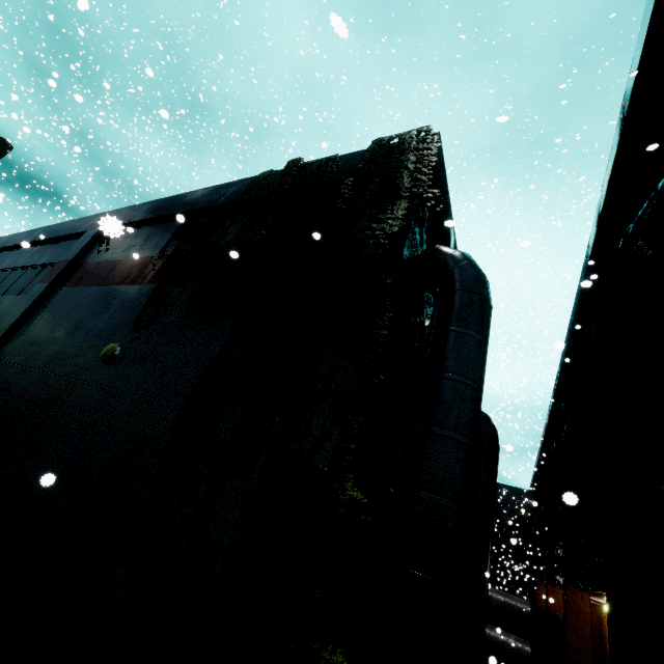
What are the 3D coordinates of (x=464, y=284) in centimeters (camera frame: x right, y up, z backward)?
(226, 80, -566)

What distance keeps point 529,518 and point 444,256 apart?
97.4 ft

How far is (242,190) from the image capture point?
8383 mm

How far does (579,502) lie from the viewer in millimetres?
16891

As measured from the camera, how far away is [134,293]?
26.3 feet

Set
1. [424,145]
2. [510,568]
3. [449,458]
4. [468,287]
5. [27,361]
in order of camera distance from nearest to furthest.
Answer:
1. [449,458]
2. [468,287]
3. [424,145]
4. [27,361]
5. [510,568]

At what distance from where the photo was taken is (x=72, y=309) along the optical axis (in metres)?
8.91

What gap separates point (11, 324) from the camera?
948cm

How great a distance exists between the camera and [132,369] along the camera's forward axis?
246 inches

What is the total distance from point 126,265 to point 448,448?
932 centimetres

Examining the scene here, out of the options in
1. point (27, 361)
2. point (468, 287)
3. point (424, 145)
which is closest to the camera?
point (468, 287)

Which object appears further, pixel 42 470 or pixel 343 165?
pixel 343 165

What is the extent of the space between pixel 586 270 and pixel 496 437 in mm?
7222

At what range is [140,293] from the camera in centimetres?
788

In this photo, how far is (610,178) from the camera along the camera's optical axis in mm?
9727

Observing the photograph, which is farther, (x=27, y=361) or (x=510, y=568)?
(x=510, y=568)

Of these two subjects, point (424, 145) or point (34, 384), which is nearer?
point (424, 145)

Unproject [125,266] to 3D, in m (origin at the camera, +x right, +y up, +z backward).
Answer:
(-5.71, 1.82, -9.16)

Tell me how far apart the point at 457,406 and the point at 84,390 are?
22.4 ft

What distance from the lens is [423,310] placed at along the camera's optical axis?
6.95 m

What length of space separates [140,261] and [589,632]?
23905 mm

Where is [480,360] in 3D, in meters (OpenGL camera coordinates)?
(2.27, -0.44, -5.07)

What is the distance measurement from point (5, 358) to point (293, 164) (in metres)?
9.10
